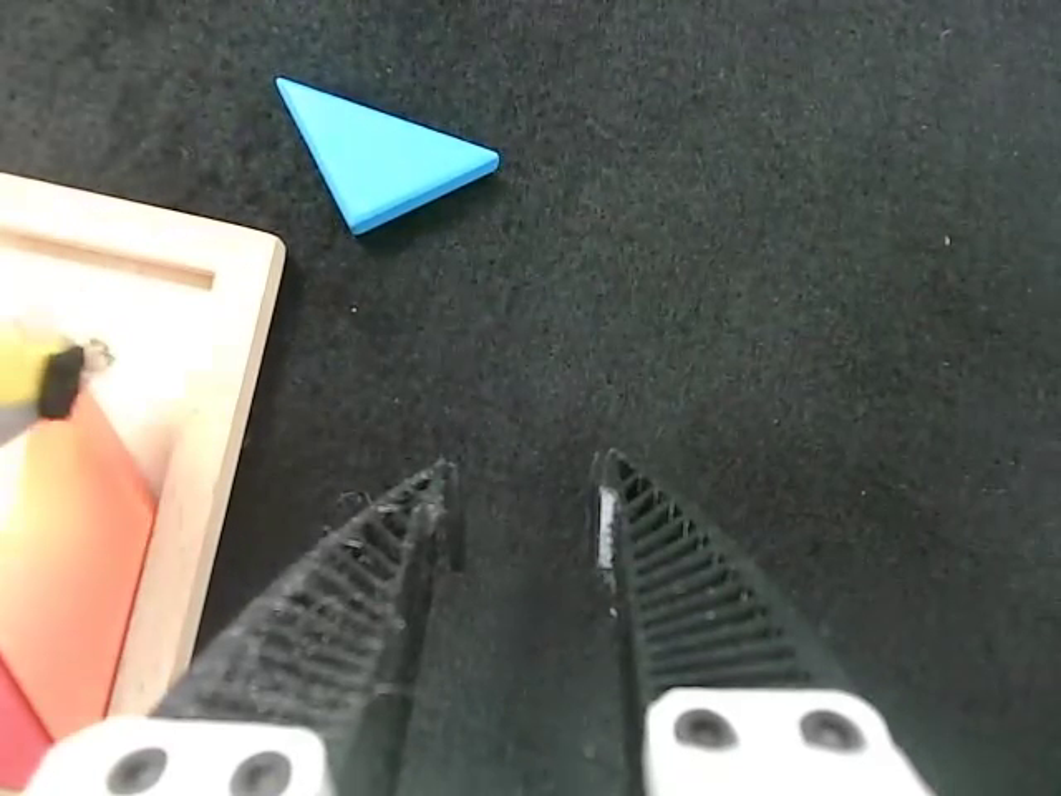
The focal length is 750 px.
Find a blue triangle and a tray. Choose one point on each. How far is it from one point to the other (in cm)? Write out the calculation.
Blue triangle: pixel (388, 158), depth ≈ 15.4 cm
Tray: pixel (224, 382), depth ≈ 15.1 cm
Offset across the image ≈ 5.6 cm
Depth offset = 15.4 - 15.1 = 0.3 cm
Straight-line distance = √(offset across the image² + depth offset²) = √(5.6² + 0.3²) = 5.6 cm
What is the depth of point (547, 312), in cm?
16.2
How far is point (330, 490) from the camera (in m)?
0.154
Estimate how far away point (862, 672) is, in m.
0.160
